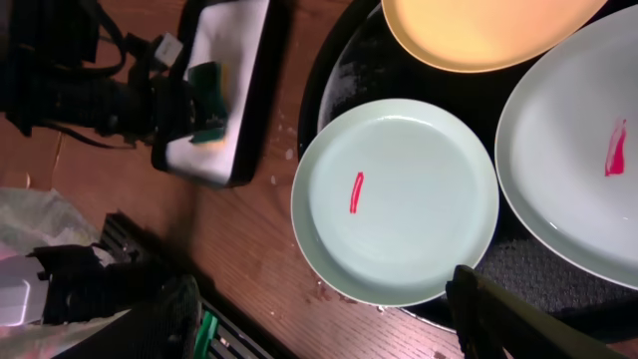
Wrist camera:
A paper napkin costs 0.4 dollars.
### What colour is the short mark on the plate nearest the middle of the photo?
The mark is red.

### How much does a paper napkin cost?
A paper napkin costs 0.4 dollars.

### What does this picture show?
It shows plates with a black surface under them on a reddish-brown wooden surface, with a tray and dark mechanical parts on the left.

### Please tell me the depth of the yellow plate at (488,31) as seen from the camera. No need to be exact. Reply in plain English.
270 mm, roughly.

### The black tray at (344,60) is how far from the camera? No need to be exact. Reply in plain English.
It's about 357 mm away.

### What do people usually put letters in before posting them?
People usually put letters in envelopes.

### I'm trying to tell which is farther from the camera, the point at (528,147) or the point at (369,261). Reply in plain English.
The point at (369,261) is the more distant one.

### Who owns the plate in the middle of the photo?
The photo can't tell.

